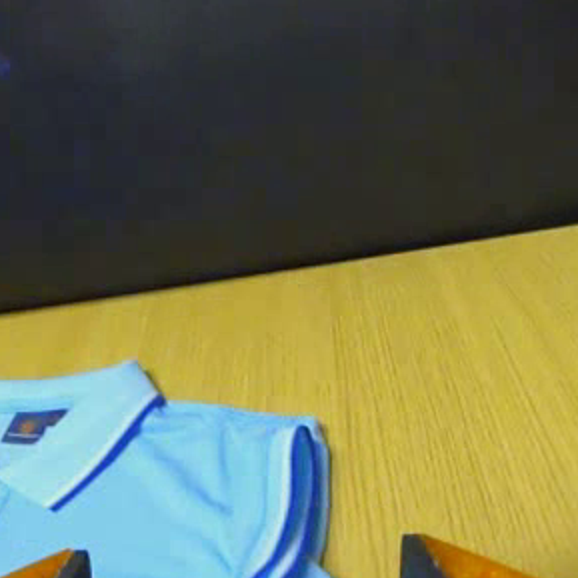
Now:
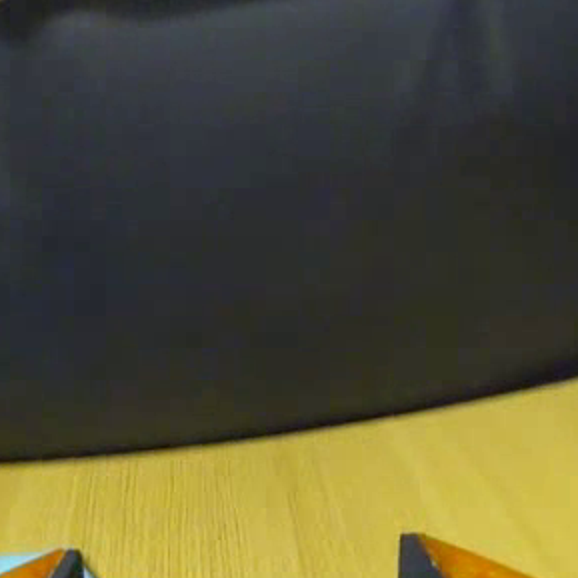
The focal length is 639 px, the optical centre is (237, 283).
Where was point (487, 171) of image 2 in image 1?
[500, 21]
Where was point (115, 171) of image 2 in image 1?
[166, 34]
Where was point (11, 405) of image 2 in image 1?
[92, 246]
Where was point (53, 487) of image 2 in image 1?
[126, 318]
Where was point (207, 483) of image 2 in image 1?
[264, 306]
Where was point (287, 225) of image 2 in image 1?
[320, 72]
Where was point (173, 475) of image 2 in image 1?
[235, 301]
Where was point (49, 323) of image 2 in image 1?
[121, 168]
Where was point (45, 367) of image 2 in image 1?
[120, 209]
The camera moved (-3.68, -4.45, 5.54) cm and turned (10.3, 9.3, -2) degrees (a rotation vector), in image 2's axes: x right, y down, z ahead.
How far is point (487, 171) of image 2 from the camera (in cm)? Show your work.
Match in image 1: (500, 21)
Lens distortion: too large to triangulate
Depth ≈ 36.8 cm
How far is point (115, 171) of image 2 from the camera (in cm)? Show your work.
Match in image 1: (166, 34)
Lens distortion: too large to triangulate
Depth ≈ 33.9 cm
